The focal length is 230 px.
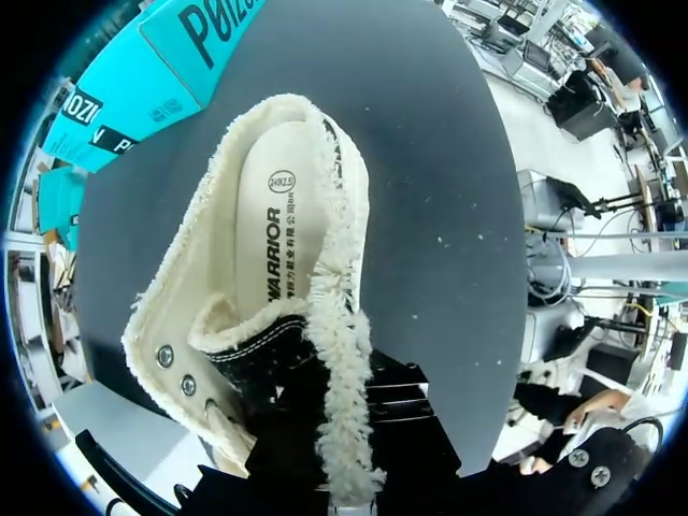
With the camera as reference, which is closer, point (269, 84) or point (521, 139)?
point (269, 84)

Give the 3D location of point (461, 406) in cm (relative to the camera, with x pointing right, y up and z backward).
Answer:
(10.9, -13.9, -17.0)

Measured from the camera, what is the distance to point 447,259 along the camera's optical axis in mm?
174

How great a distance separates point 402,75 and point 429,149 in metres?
0.11

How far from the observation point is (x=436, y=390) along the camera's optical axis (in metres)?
0.17

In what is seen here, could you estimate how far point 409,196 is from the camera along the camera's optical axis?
176 mm

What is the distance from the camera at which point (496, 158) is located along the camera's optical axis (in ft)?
0.59

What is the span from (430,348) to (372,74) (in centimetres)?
27.8

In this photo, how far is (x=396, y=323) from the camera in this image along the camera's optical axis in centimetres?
17.2

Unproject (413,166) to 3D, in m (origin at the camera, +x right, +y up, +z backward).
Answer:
(0.054, 0.084, -0.177)

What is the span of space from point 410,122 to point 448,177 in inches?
2.58

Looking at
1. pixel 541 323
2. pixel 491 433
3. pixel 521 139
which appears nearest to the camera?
pixel 491 433

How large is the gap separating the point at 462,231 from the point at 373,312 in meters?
0.10

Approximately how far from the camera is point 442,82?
18.3 cm

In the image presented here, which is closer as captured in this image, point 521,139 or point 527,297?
point 527,297

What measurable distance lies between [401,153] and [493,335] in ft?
0.61

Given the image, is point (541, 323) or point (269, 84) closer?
point (269, 84)

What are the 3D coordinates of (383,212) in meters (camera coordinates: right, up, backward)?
(0.026, 0.041, -0.175)

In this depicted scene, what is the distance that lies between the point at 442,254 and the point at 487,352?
0.342 feet

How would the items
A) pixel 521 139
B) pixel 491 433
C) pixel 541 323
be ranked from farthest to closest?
1. pixel 521 139
2. pixel 541 323
3. pixel 491 433

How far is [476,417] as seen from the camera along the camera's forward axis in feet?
0.56

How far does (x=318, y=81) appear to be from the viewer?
179mm

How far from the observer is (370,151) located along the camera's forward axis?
177 millimetres
